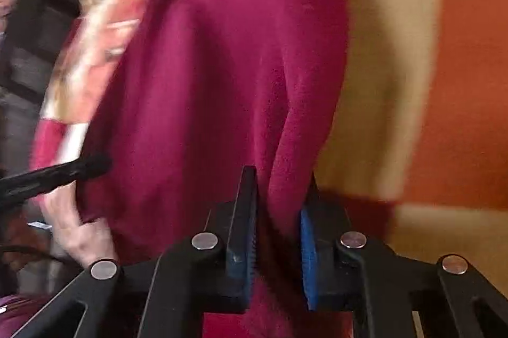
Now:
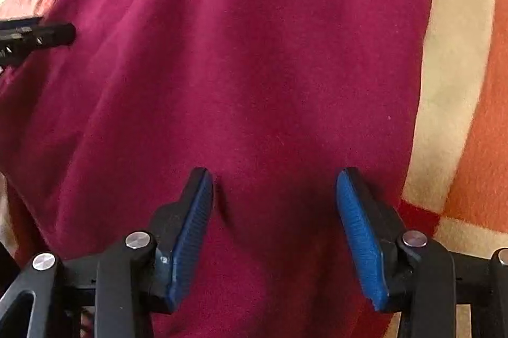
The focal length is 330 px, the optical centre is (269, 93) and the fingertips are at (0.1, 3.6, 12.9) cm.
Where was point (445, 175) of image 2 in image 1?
[401, 163]
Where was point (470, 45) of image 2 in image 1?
[418, 25]
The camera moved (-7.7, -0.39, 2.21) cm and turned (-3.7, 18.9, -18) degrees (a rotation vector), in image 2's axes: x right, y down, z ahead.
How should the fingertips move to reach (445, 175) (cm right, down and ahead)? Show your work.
Same point in image 1: (401, 163)
Lens distortion: too large to triangulate
Estimated depth ≈ 13.0 cm
Right of the camera ≈ 7.9 cm
Down from the camera ≈ 3.7 cm
Offset = (right, down, depth) − fingertips = (7.9, 3.7, 13.0) − (0.1, 3.6, 12.9) = (7.8, 0.1, 0.1) cm
Would the fingertips close on that exact spot? no
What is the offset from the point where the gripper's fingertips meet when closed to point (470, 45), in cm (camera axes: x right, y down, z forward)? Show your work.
Same point in image 1: (418, 25)
Lens distortion: too large to triangulate
Estimated depth ≈ 15.6 cm
Right of the camera ≈ 11.1 cm
Down from the camera ≈ -2.7 cm
Offset = (right, down, depth) − fingertips = (11.1, -2.7, 15.6) − (0.1, 3.6, 12.9) = (11.0, -6.3, 2.7) cm
Would the fingertips close on that exact spot? no
